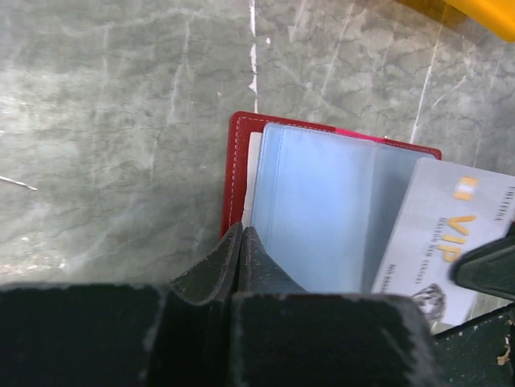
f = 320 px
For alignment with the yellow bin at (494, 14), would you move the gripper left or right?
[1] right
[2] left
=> 1
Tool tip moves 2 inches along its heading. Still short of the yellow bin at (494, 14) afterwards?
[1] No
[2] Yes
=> 2
